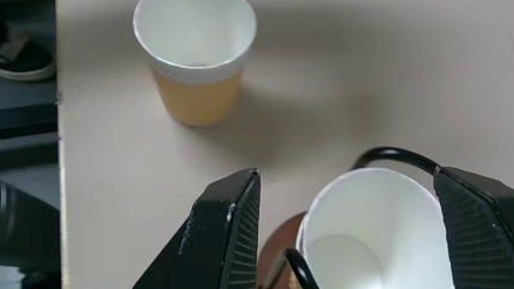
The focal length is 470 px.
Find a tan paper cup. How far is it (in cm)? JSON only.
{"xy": [194, 24], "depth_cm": 32.6}
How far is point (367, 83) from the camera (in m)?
0.39
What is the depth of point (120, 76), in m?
0.36
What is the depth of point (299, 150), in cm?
35.2
